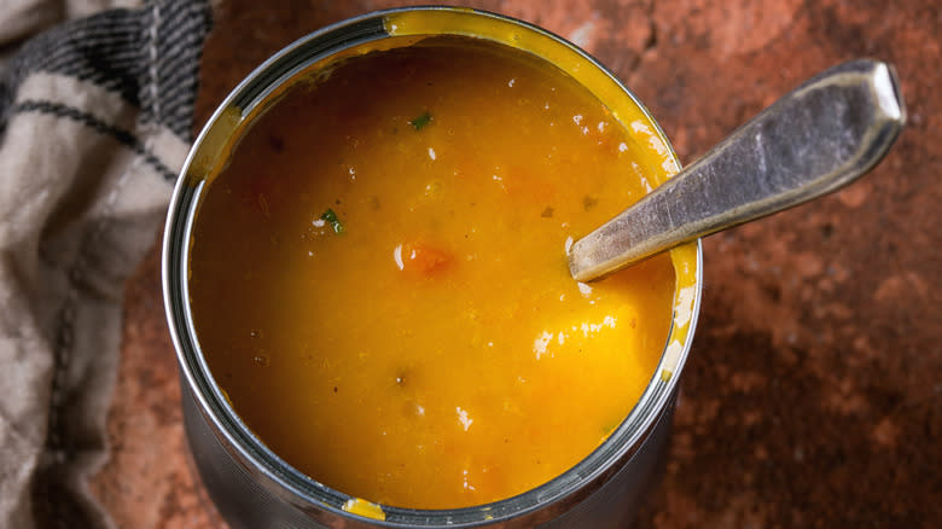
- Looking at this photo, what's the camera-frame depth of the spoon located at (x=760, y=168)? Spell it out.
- twenty-eight centimetres
